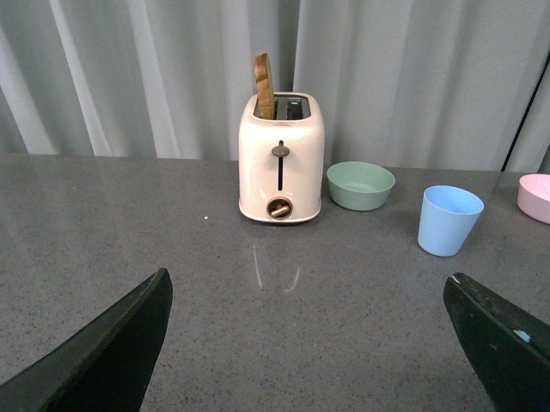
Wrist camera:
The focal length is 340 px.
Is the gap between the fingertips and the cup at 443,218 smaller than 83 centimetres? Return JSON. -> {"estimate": true}
